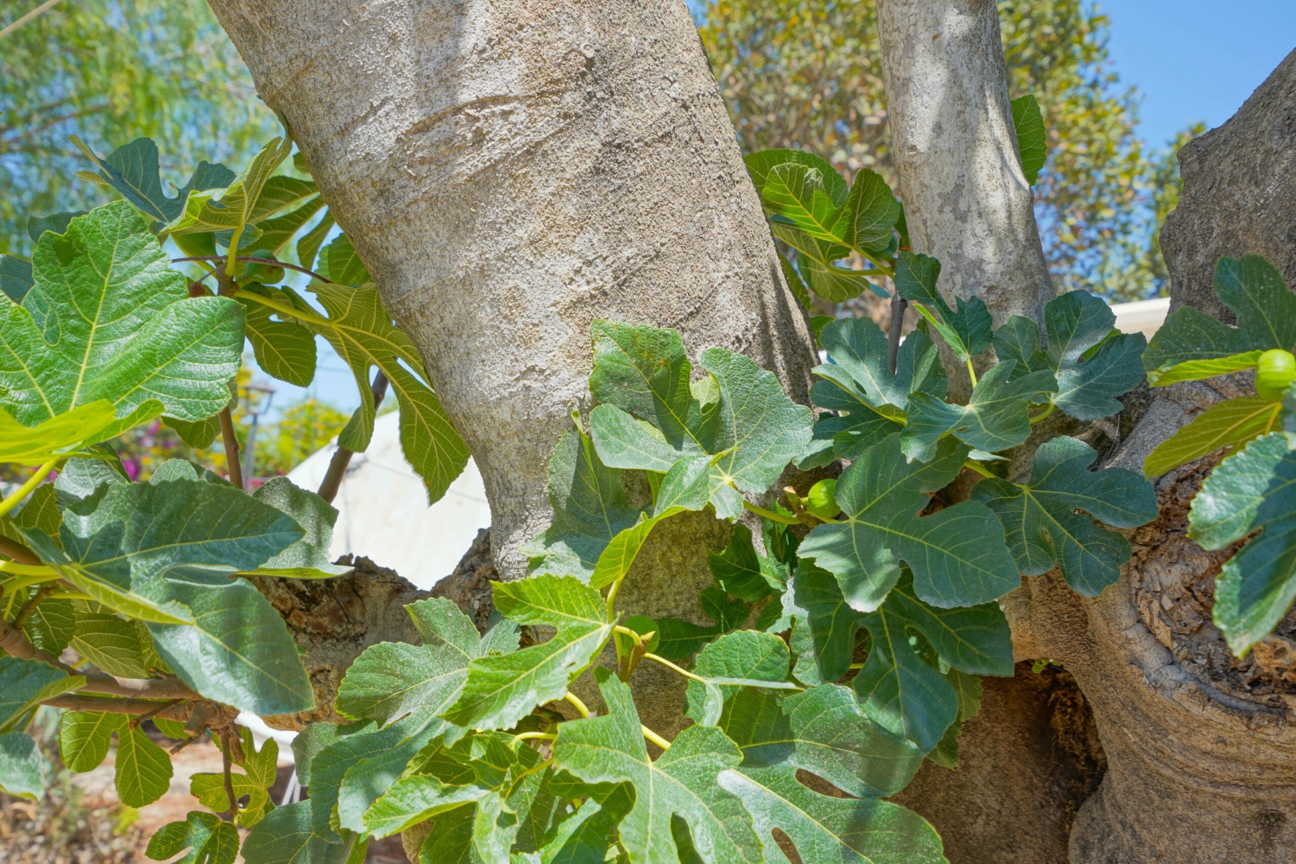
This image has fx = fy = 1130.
width of the dark green leaf seen at (x=911, y=538), in mm? Digits only.
150
Range to the dark green leaf seen at (x=911, y=538), in mm? Digits only.
881
